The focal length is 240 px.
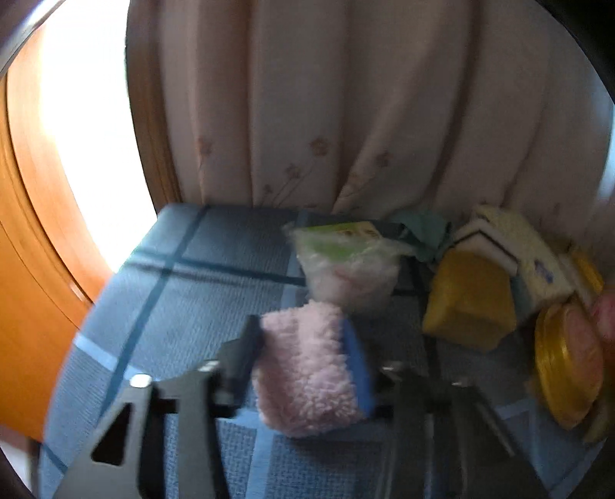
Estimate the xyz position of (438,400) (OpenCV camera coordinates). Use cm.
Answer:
(4.7, 4.7, 6.0)

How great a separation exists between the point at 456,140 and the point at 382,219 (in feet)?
0.38

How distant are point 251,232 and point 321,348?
13.5 centimetres

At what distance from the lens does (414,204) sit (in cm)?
21.8

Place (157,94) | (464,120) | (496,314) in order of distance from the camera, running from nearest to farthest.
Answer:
(496,314)
(464,120)
(157,94)

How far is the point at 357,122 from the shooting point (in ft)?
0.55

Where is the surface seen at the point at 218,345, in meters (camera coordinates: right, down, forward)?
(-0.052, 0.052, 0.135)

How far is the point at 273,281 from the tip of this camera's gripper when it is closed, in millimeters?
52

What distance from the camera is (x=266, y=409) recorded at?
88 millimetres

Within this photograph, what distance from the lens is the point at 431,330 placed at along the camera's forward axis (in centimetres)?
13.6

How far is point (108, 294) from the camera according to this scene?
147 millimetres

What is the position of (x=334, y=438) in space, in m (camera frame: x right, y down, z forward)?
(0.018, 0.094, 0.099)

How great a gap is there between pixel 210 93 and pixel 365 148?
0.13m

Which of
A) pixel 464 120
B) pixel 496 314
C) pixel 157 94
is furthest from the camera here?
pixel 157 94

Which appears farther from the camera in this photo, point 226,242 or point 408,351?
point 226,242

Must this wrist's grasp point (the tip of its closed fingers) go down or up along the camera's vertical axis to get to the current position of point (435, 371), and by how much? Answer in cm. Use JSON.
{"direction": "down", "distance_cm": 3.7}

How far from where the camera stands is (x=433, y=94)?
119 millimetres

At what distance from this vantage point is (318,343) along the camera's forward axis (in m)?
0.10

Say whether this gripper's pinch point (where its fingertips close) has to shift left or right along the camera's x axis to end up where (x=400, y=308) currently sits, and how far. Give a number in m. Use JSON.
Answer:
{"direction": "right", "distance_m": 0.073}

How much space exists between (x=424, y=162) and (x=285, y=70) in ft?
0.45

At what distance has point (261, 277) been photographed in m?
0.17

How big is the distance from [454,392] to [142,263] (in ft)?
0.75

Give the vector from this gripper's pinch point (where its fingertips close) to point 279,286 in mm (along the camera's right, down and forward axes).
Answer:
(-16, -18, 40)

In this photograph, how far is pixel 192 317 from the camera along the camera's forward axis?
0.15 meters

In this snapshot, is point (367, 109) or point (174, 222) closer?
point (367, 109)

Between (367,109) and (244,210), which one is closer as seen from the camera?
(367,109)

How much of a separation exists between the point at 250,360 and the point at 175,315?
91 mm
